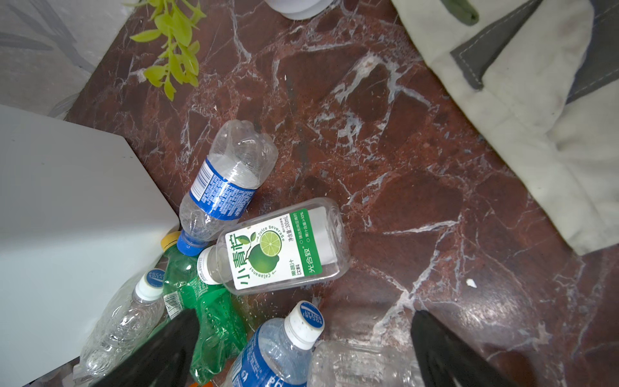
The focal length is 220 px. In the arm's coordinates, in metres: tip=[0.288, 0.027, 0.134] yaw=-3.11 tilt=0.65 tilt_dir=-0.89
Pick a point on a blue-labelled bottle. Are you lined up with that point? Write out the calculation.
Blue-labelled bottle: at (239, 163)
Going straight down, the gripper lands at: (347, 264)
Error right in the image ≈ -0.090 m
Error up in the image ≈ 0.082 m
Image right, in the arm's axes = (cos(yaw), sin(yaw)) = (cos(-3.11), sin(-3.11)) = (-1.000, -0.032)
Image up, in the arm's axes = (-sin(yaw), cos(yaw)) = (0.032, -1.000)
Move = error right × image right + error up × image up = -0.090 × (-1.000, -0.032) + 0.082 × (0.032, -1.000) = (0.093, -0.079) m
Goal = tip + move = (0.288, 0.027) + (0.093, -0.079) = (0.381, -0.052) m
Distance to move = √(0.093² + (-0.079)²) = 0.122 m
Lined up (within 0.02 m)? 0.122 ≥ 0.02, so no
